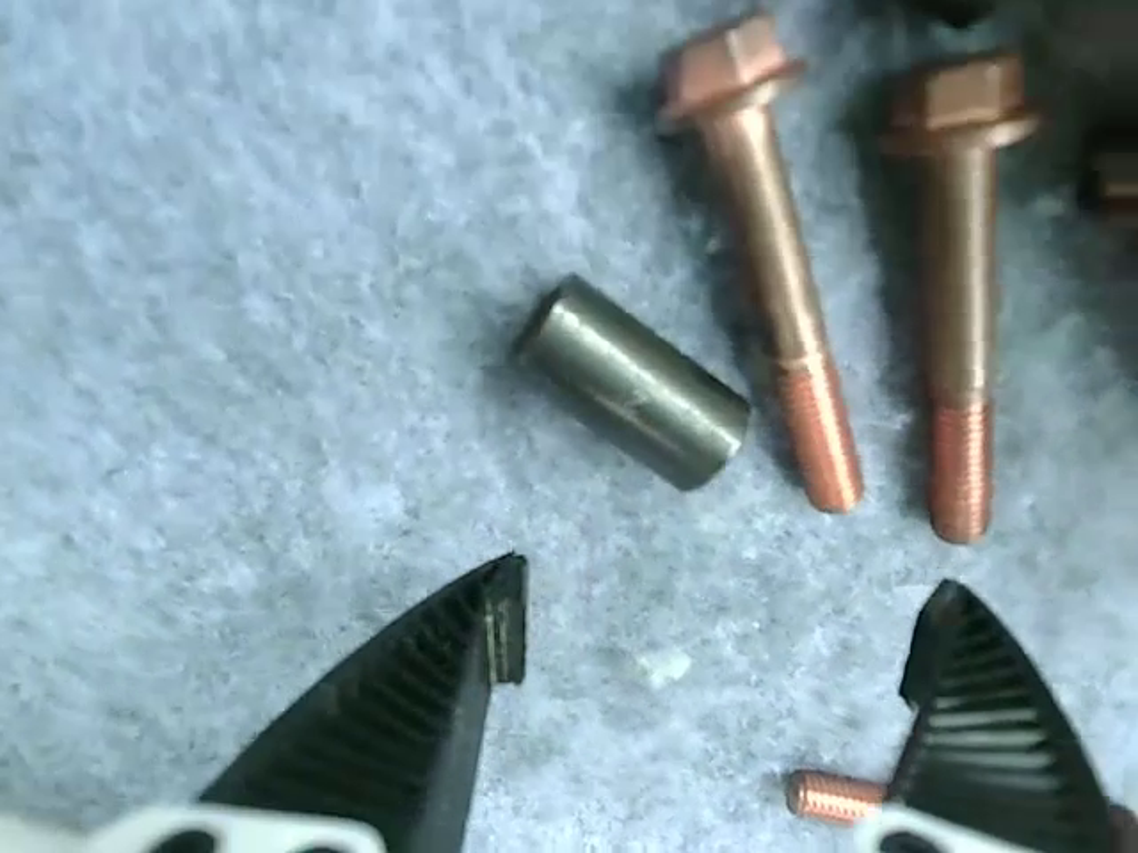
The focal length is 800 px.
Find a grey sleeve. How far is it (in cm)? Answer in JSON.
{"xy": [632, 381], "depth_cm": 11.4}
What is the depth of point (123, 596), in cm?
14.5
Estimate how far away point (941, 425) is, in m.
0.13
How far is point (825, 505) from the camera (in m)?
0.13
